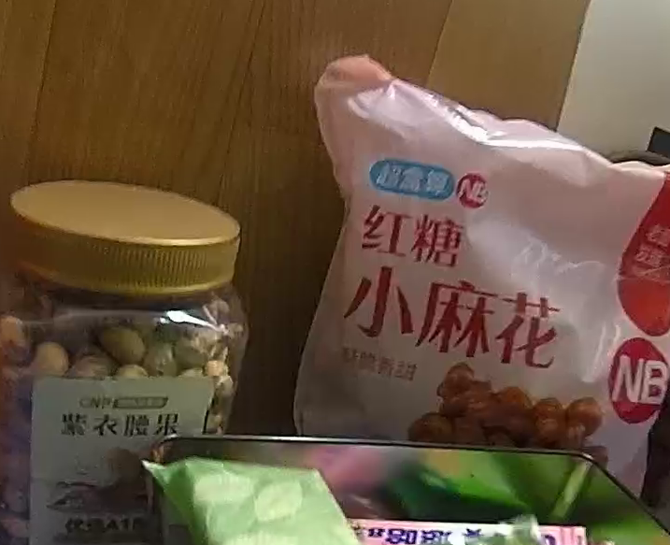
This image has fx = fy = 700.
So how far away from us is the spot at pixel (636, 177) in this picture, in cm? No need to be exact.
33 cm.
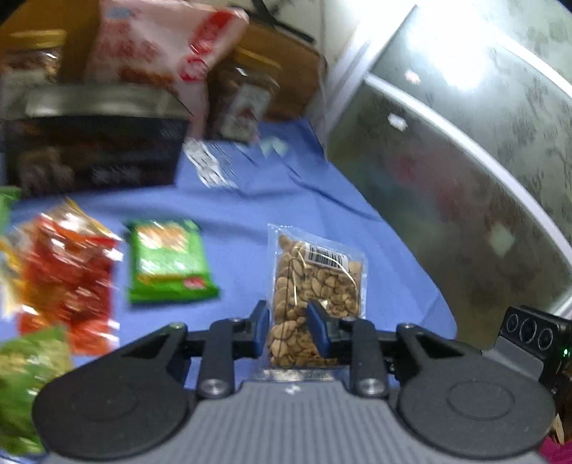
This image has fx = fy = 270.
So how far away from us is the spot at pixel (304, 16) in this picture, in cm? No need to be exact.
41 cm.
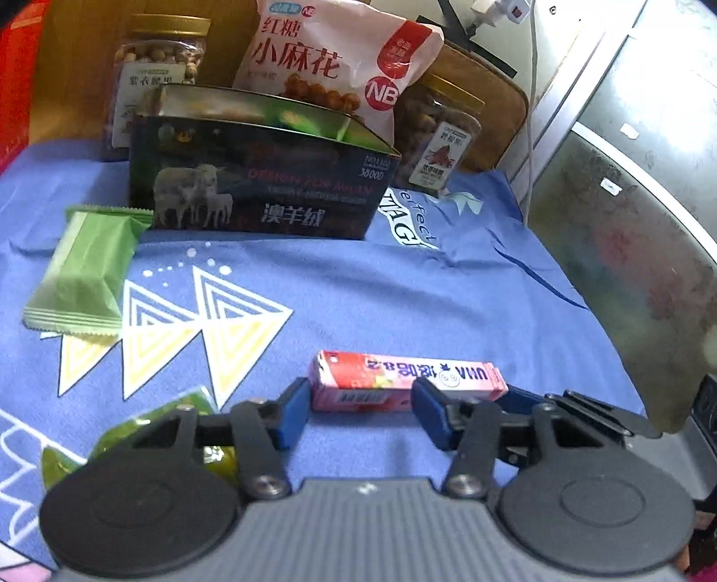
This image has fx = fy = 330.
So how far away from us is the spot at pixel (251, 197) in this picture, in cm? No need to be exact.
22 cm.
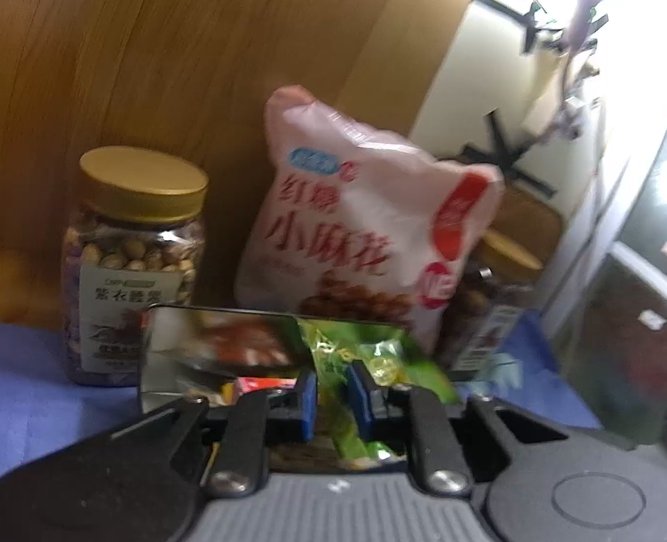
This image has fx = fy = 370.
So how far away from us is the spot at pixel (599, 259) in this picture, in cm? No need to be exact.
51 cm.
